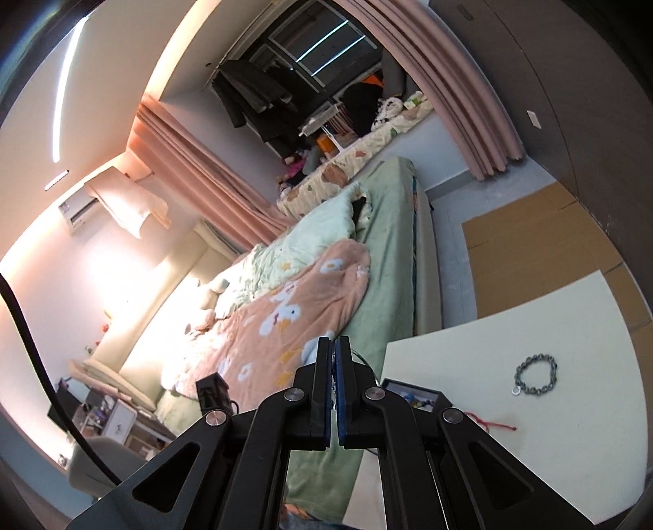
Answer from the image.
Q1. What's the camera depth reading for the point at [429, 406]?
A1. 31.4 centimetres

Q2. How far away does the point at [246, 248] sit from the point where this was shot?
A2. 237.1 centimetres

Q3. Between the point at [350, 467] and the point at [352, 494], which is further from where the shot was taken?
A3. the point at [350, 467]

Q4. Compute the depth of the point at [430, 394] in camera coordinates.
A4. 30.8 centimetres

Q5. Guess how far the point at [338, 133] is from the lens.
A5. 215.2 centimetres

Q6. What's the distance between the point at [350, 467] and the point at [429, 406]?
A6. 17.5 centimetres

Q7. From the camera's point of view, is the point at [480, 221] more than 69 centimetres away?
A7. yep

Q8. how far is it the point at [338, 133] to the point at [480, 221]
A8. 165.8 centimetres

